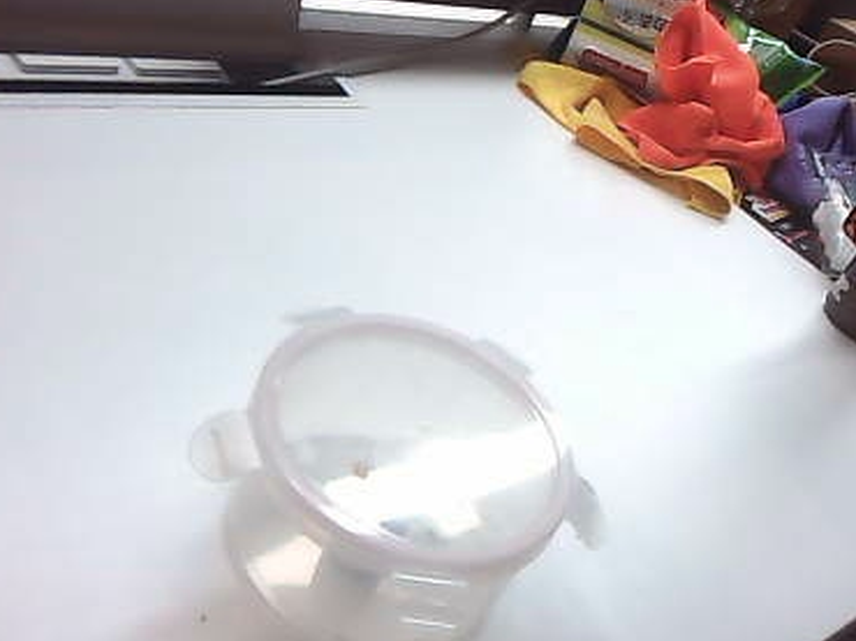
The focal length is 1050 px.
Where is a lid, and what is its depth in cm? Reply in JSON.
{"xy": [419, 454], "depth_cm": 49.1}
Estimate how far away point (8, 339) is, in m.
0.54
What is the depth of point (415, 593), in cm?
52.0
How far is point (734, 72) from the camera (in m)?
1.04
